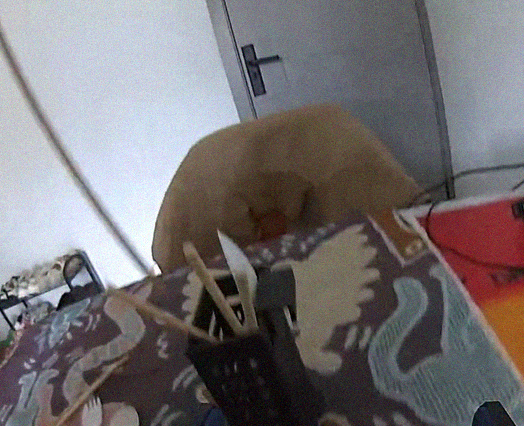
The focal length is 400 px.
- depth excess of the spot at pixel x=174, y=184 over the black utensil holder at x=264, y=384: 64 centimeters
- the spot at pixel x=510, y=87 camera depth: 98 centimeters
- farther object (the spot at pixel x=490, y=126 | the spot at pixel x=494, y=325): The spot at pixel x=490, y=126
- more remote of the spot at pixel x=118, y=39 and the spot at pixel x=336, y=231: The spot at pixel x=118, y=39
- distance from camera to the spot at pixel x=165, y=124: 177 centimeters
